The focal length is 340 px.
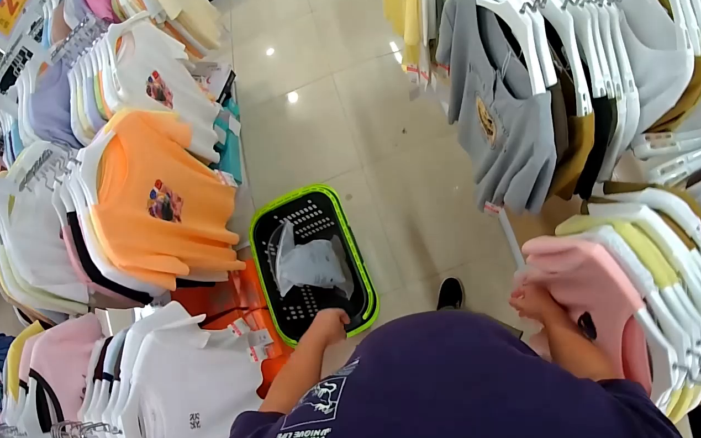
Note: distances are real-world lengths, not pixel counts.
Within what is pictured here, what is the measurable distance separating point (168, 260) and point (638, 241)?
37.15 inches

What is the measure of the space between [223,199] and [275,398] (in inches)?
32.42

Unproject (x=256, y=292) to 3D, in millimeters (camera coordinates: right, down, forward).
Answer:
(-390, 298, 1335)

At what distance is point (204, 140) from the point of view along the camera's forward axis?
45.76 inches

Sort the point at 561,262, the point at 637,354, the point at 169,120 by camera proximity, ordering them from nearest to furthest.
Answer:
the point at 637,354
the point at 561,262
the point at 169,120

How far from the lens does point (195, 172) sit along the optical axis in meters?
1.007

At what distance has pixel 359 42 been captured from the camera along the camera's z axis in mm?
1679

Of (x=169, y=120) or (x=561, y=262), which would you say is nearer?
(x=561, y=262)

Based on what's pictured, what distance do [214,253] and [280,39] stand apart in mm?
1458

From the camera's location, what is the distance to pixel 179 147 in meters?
0.930

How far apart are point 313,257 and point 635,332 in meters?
1.087

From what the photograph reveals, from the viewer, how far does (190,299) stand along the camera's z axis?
3.771 ft

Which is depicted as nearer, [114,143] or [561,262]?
[561,262]

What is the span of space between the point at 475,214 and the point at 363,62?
0.976 m

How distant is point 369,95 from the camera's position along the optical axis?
5.237ft

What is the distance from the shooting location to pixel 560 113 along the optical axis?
17.15 inches

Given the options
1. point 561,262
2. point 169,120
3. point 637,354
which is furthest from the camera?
point 169,120

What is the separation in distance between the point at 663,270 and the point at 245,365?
0.979 m

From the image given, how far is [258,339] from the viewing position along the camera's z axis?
116.8cm

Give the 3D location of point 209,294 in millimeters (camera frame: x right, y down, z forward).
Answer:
(-543, 286, 1192)

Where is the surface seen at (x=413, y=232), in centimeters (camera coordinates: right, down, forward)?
(27.7, 5.9, 146.8)

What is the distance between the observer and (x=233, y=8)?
6.808ft

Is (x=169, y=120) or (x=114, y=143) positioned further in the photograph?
(x=169, y=120)
